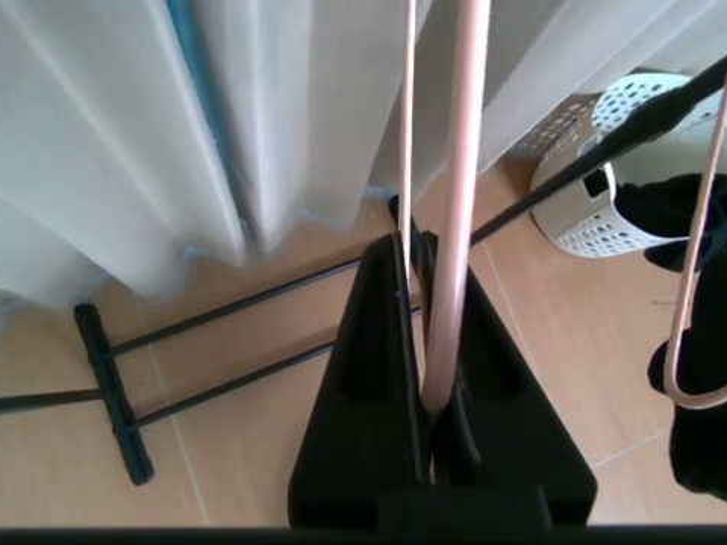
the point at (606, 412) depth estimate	124.5 cm.
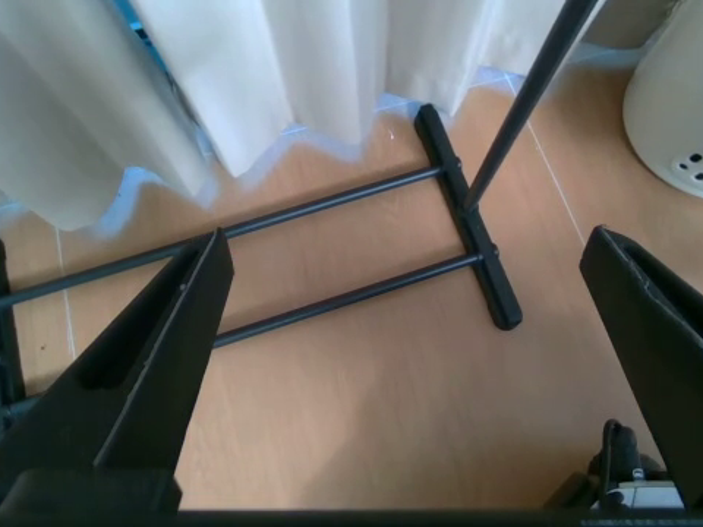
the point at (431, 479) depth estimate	69.3 cm.
